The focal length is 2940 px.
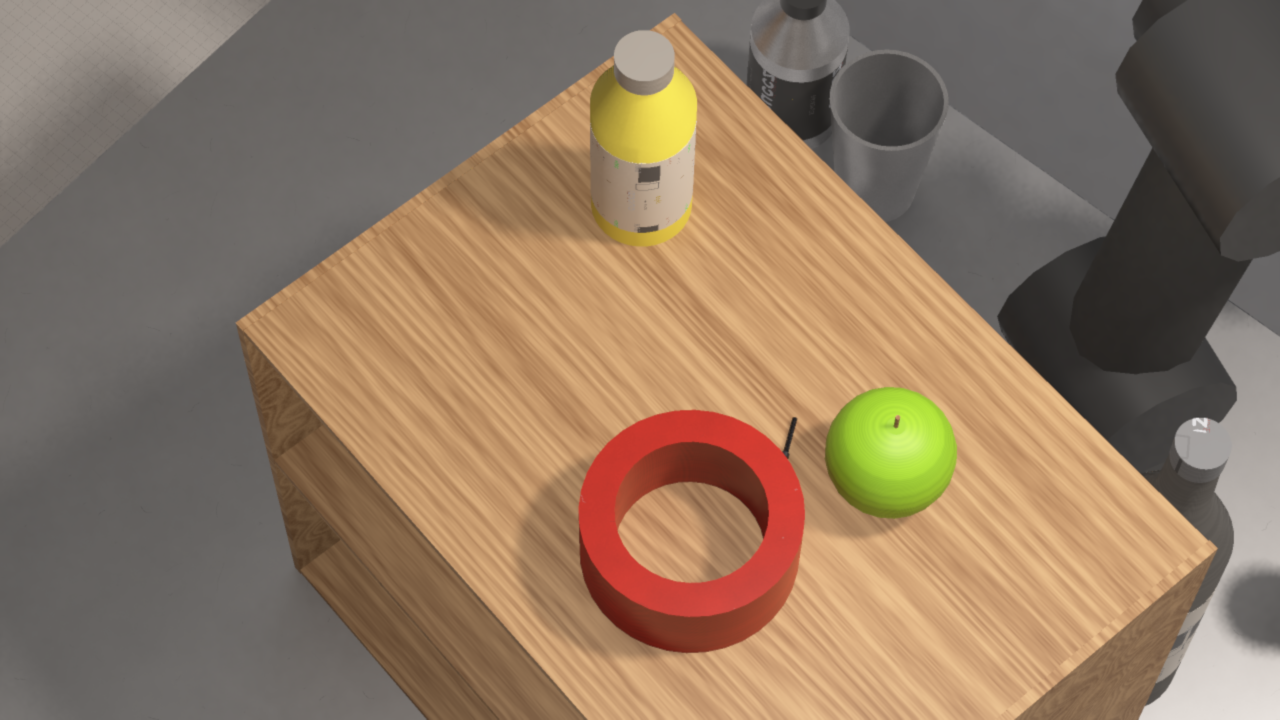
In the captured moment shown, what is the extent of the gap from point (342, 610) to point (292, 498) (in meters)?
0.106

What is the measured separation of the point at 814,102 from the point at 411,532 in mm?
444

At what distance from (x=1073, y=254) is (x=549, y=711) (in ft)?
1.342

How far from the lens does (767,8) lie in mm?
1888

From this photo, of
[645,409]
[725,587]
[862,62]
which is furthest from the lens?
[862,62]

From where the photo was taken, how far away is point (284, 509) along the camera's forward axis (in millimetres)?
1746

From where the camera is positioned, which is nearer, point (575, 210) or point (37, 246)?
point (575, 210)

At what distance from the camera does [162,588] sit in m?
1.826

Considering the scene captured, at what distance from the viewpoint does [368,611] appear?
1814 millimetres

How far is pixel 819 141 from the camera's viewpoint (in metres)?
1.972

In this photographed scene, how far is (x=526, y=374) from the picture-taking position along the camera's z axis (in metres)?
1.531

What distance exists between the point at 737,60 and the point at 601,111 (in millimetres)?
542

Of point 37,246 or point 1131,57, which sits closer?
point 1131,57

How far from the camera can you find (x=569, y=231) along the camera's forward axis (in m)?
1.570

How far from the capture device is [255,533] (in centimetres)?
184.4

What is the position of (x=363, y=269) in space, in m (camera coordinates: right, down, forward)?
(-0.147, -0.048, 1.558)

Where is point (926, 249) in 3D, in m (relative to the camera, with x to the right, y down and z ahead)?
(0.189, -0.073, 1.941)
